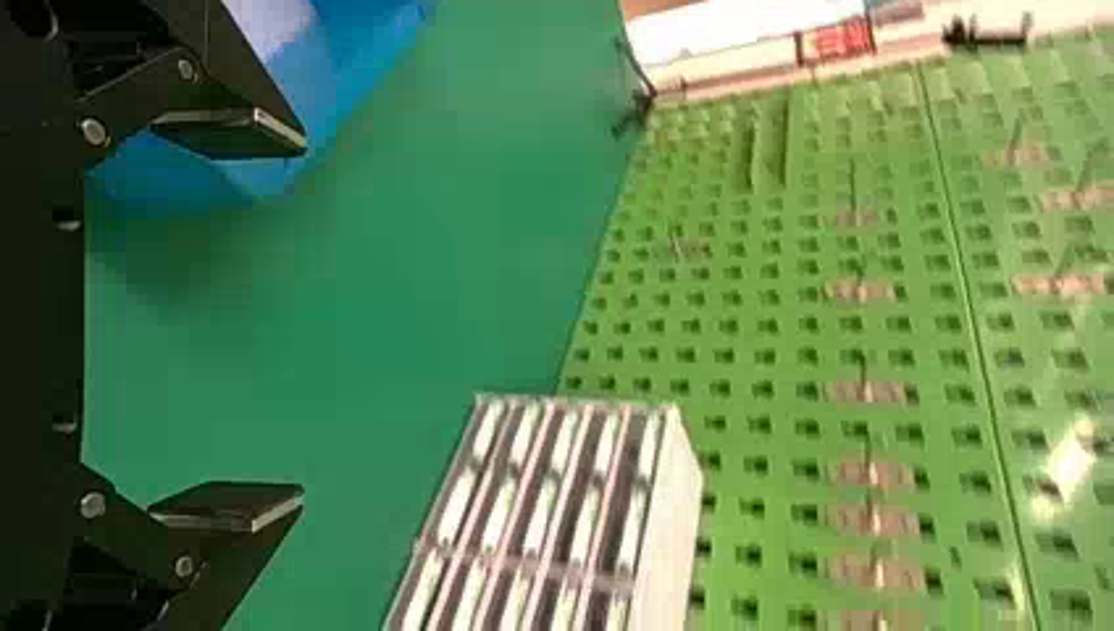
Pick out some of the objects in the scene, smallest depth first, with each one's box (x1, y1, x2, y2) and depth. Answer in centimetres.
1. blue plastic bin: [92, 0, 431, 218]; 35.6 cm
2. green perforated board: [562, 32, 1114, 628]; 76.1 cm

